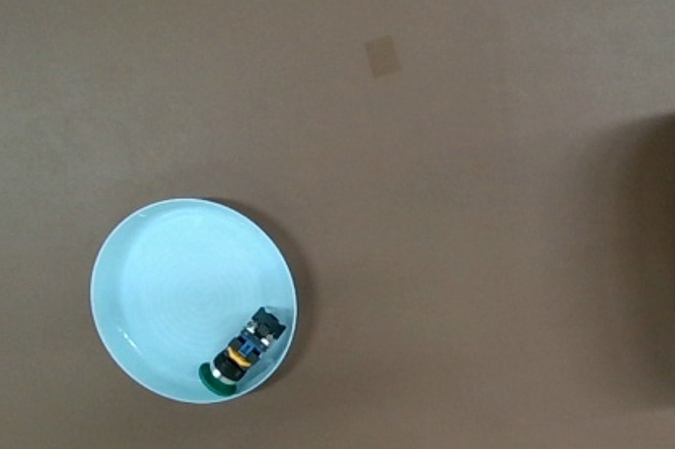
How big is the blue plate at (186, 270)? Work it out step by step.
Actual size ≈ 18.8 cm
Opposite edges: (118, 225), (269, 376)
Apparent size = √((269 − 118)² + (376 − 225)²) = 214 px
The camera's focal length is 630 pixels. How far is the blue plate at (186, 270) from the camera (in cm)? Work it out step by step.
Distance = focal length × actual size / apparent size = 630 × 18.8 / 214 = 55.3 cm
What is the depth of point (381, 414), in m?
0.58
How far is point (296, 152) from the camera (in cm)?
54.3
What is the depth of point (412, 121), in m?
0.53
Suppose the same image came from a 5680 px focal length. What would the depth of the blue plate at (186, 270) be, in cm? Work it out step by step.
Distance = focal length × actual size / apparent size = 5680 × 18.8 / 214 = 499.0 cm
